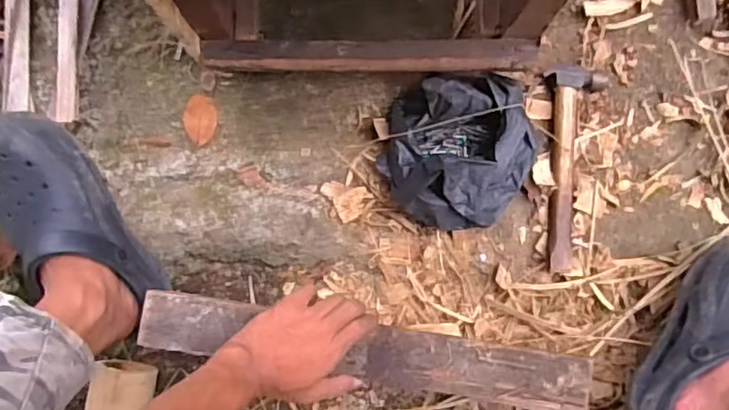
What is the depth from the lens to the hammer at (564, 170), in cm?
71.0
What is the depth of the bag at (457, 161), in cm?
67.8
